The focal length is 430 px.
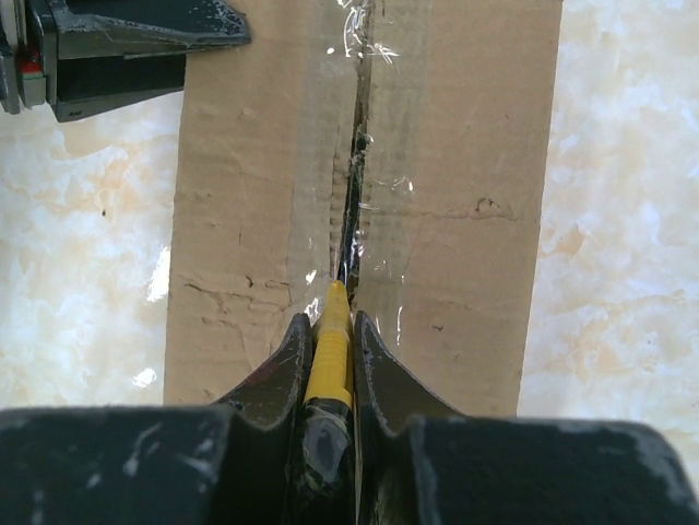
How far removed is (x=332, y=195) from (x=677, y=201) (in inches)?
9.42

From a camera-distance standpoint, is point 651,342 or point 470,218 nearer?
point 470,218

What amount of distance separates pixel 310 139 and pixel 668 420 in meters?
0.298

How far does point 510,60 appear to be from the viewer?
0.181 meters

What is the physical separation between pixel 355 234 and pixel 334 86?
6.6 centimetres

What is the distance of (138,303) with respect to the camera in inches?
12.17

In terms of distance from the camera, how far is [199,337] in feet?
0.655

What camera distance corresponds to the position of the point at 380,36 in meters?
0.185

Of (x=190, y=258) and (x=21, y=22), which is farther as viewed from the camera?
(x=190, y=258)

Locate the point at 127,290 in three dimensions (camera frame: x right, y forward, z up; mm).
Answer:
(-162, 309, -18)

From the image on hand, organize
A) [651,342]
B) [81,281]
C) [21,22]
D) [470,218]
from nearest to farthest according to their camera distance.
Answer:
1. [21,22]
2. [470,218]
3. [651,342]
4. [81,281]

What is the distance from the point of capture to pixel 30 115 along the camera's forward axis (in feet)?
1.008

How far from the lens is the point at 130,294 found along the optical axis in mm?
309

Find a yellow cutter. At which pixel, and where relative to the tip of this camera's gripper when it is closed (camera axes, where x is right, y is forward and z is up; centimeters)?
(330, 349), offset (-0.1, -4.1, -0.1)

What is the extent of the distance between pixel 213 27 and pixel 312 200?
0.084 m

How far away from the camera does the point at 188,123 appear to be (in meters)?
0.195

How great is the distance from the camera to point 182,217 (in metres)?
0.198

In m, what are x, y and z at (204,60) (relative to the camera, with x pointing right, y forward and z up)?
(-0.066, 0.192, 0.093)
